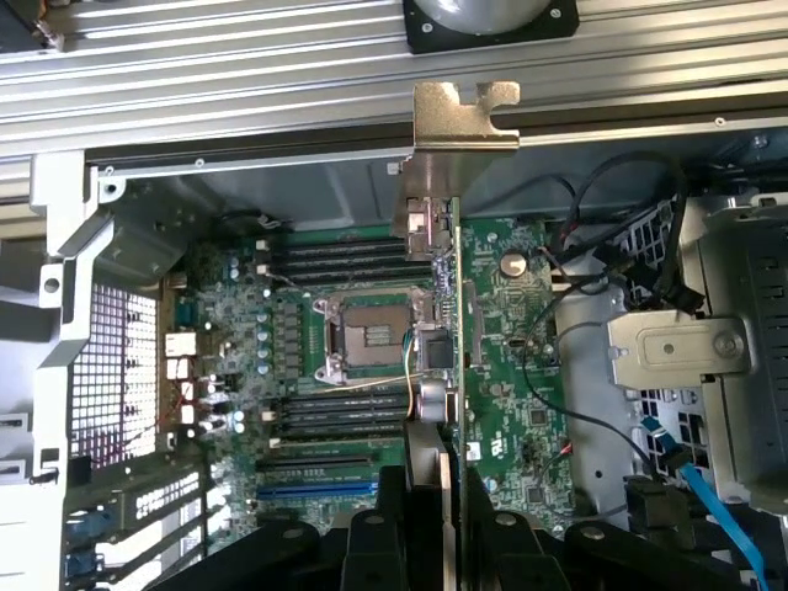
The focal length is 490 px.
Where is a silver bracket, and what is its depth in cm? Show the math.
Location: (663, 350)
Opposite edges: (610, 354), (746, 343)
Span in pixels = √((746 − 610)² + (354 − 343)²) = 136 px
Real span ≈ 8.3 cm
Distance = focal length × real span ÷ span in pixels = 490 × 8.3 ÷ 136 = 29.9 cm
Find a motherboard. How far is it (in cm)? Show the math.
Location: (310, 335)
Opposite edges: (182, 396), (558, 370)
Span in pixels = √((558 − 182)² + (396 − 370)²) = 377 px
Real span ≈ 29.6 cm
Distance = focal length × real span ÷ span in pixels = 490 × 29.6 ÷ 377 = 38.5 cm
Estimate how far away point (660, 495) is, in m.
0.296
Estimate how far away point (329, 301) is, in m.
0.395
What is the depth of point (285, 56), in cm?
45.8
